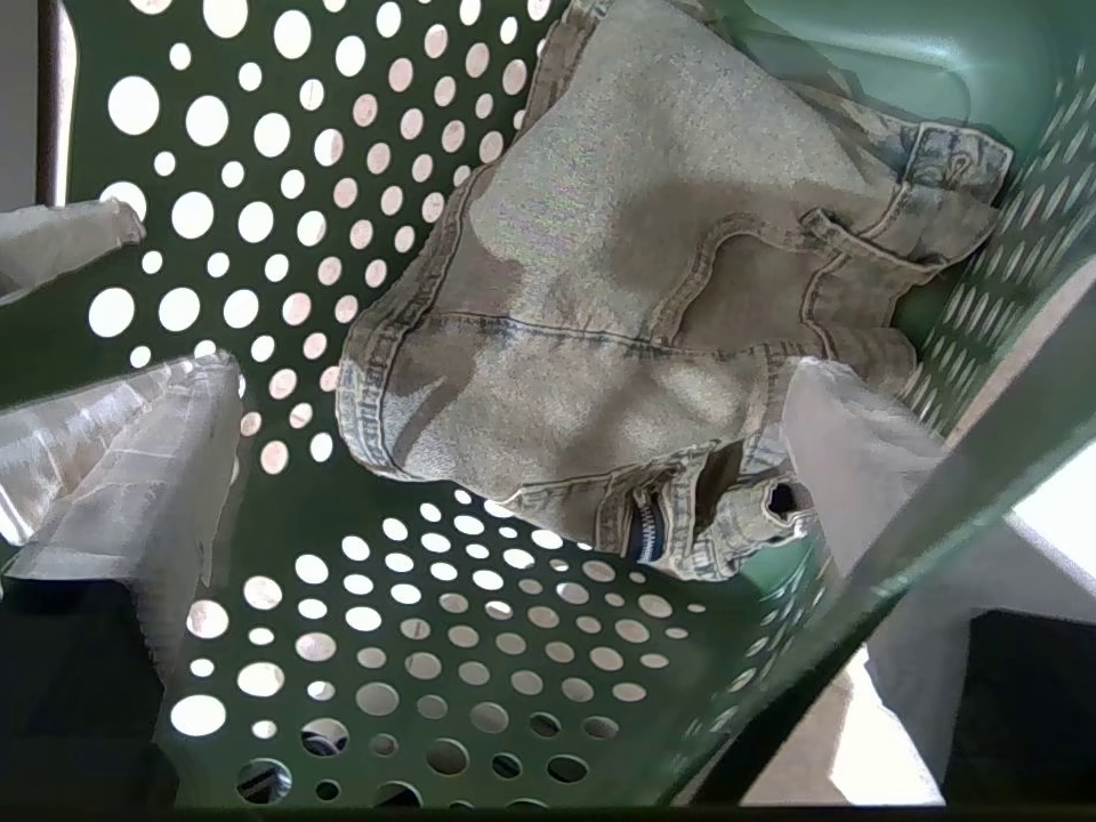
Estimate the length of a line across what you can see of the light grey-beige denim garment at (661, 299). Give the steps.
Real size ≈ 22.6 cm
Endpoints: (562, 535), (759, 68)
Size in pixels = sqrt((759 - 562)^2 + (535 - 68)^2) = 507 px
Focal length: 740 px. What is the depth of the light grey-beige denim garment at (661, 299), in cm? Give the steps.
Distance from the camera = focal length * real size / size in pixels = 740 * 22.6 / 507 = 33.0 cm
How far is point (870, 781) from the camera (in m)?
0.382
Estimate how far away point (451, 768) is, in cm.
25.1
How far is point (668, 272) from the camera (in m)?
0.340
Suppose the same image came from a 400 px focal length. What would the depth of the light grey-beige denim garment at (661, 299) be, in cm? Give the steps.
Distance from the camera = focal length * real size / size in pixels = 400 * 22.6 / 507 = 17.8 cm
